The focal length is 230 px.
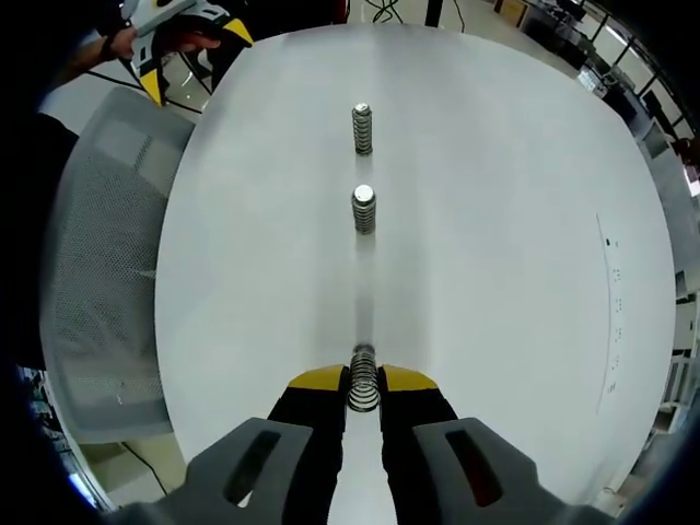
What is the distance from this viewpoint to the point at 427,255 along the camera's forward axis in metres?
0.185

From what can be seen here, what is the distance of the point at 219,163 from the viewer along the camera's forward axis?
212 mm

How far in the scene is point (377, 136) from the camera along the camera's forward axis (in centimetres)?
20.8

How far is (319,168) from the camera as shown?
7.99 inches

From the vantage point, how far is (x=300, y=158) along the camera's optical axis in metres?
0.207

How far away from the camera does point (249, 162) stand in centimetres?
20.9

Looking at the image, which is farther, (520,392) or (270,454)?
(520,392)

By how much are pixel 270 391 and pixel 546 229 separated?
314mm

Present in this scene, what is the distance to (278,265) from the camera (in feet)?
0.619

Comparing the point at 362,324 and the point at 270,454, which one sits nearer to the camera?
the point at 270,454

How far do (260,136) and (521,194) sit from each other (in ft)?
0.960

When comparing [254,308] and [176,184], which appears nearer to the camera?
[254,308]

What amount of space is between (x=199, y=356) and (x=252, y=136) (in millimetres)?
245

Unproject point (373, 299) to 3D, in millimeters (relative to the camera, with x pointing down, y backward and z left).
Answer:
(25, -181, -11)

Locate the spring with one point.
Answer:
(361, 395)

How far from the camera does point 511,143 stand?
0.669 feet

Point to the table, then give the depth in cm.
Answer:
(514,284), 17.8 cm

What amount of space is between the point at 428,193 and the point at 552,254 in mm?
152

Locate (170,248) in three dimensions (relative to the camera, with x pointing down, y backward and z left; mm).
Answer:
(-21, -198, 215)
